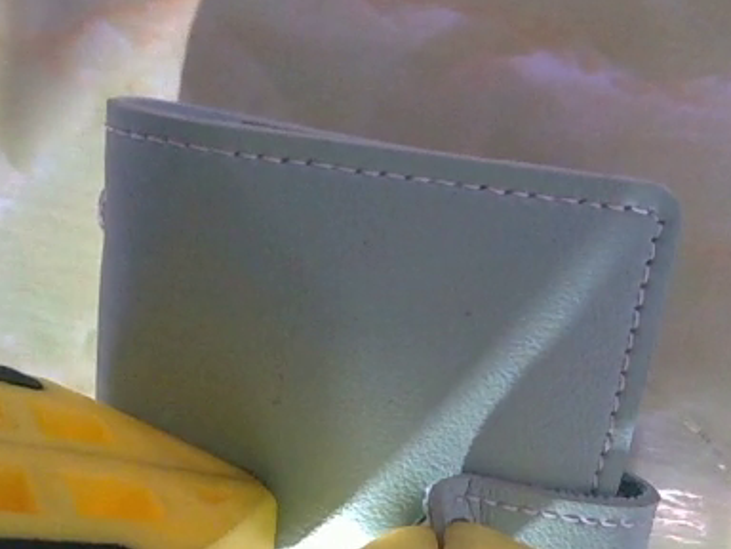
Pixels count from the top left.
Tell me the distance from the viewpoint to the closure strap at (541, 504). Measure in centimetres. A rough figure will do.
Close to 10 centimetres.

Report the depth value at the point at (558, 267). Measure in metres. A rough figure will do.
Estimated at 0.09 metres.

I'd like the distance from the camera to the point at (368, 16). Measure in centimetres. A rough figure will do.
It's about 10 centimetres away.

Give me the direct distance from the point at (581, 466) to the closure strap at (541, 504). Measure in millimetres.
About 7 millimetres apart.

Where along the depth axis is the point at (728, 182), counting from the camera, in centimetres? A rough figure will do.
Depth: 10 centimetres.

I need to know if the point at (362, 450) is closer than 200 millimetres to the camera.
Yes.

